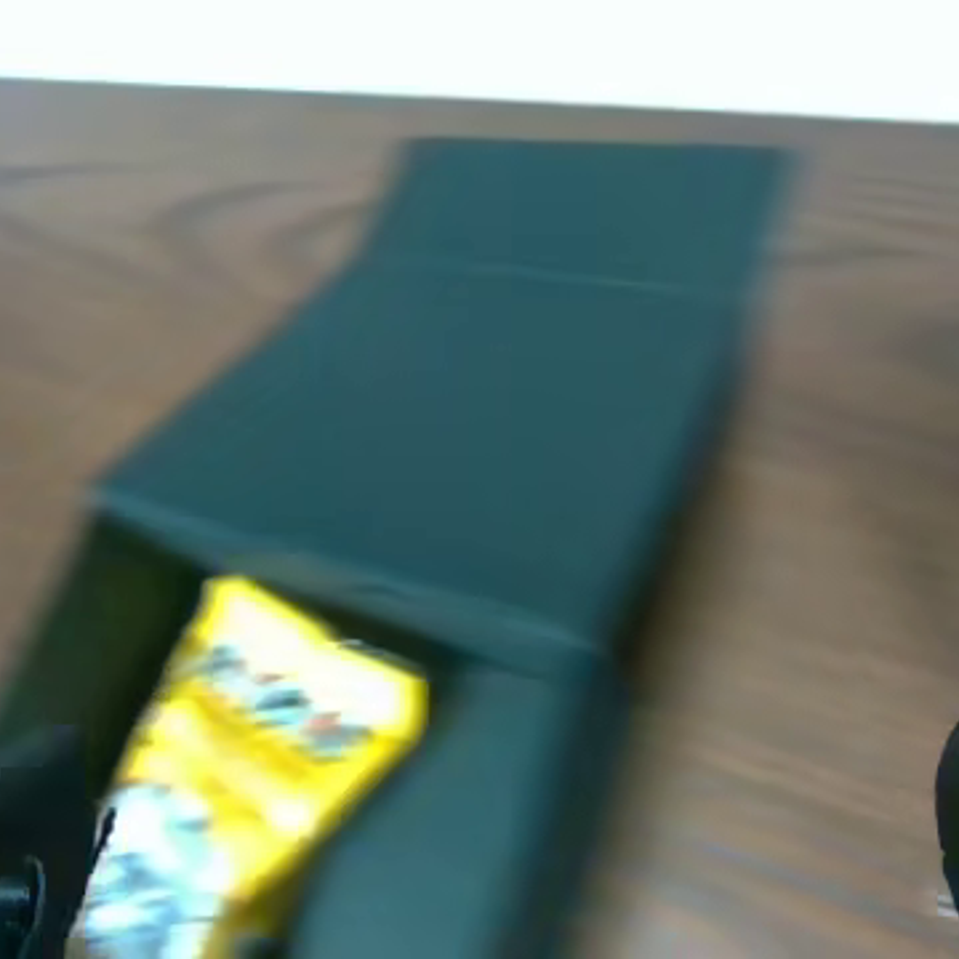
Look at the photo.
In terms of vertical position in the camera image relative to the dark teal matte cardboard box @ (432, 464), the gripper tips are further down.
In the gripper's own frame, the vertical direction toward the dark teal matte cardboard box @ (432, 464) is down.
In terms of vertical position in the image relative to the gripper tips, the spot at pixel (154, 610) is further up.
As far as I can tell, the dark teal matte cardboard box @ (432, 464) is 0.299 metres from the camera.
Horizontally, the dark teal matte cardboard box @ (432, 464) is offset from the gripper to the left.
